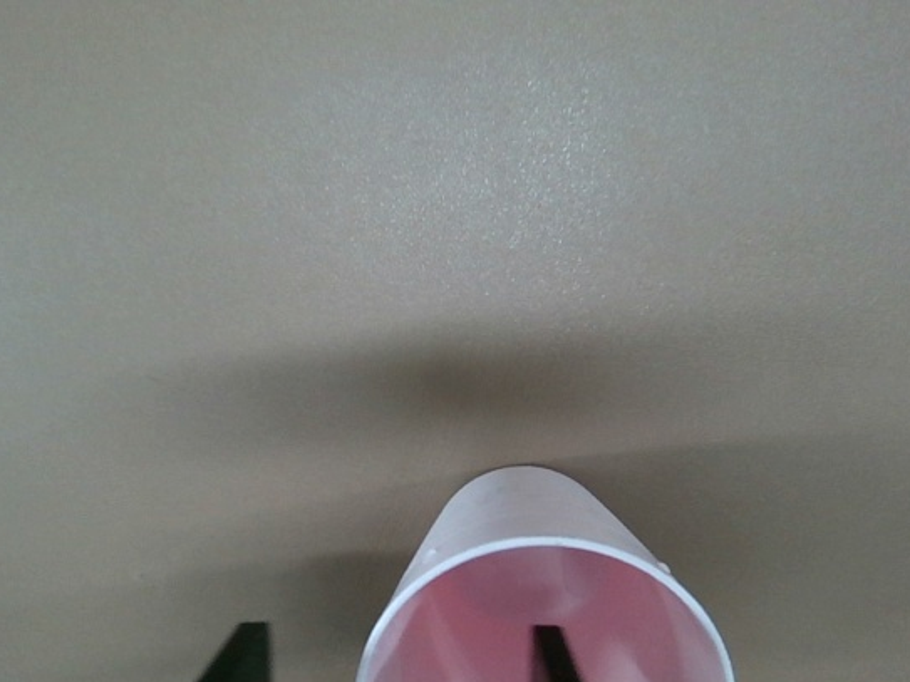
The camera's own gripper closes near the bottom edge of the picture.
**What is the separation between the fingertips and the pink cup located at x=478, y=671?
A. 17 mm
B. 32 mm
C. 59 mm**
B

